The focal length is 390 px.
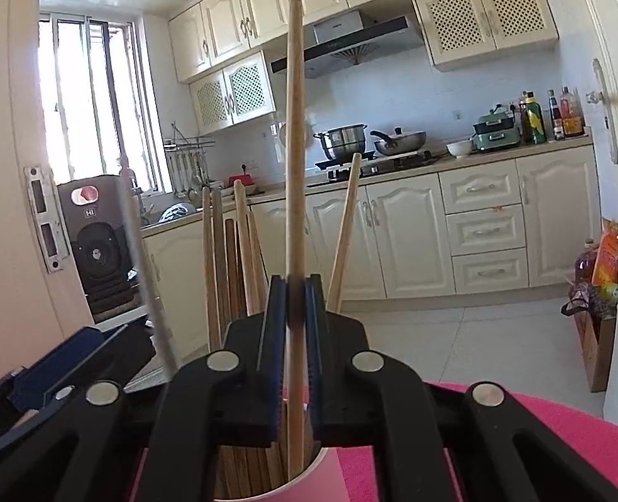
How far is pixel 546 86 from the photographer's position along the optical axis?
1.833 m

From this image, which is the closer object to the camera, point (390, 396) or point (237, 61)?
point (390, 396)

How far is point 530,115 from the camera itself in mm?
1692

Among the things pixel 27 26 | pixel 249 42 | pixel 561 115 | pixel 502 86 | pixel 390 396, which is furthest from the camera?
pixel 249 42

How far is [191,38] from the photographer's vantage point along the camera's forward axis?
2583mm

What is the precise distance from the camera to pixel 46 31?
1907 mm

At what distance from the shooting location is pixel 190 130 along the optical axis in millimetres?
2870

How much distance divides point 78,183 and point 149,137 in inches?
79.86

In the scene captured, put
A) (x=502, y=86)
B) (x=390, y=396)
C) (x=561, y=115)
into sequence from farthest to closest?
(x=502, y=86), (x=561, y=115), (x=390, y=396)

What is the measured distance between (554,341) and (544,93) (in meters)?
1.415

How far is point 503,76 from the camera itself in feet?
6.365

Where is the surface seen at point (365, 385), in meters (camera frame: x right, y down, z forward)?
(0.012, 0.029, 0.079)

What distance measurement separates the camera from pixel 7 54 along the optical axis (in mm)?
354

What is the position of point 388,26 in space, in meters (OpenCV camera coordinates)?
(0.454, -1.222, 1.859)

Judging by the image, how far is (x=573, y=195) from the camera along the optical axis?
1.567 m

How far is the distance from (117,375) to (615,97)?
3.136 ft

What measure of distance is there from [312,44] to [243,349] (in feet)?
8.316

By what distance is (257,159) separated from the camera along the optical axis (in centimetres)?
302.7

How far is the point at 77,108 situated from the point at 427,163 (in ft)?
7.553

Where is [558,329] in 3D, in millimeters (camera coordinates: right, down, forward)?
(1123, 401, 1481)

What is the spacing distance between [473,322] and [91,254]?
173.4 cm

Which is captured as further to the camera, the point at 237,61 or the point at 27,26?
the point at 237,61

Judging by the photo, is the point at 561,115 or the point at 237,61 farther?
the point at 237,61
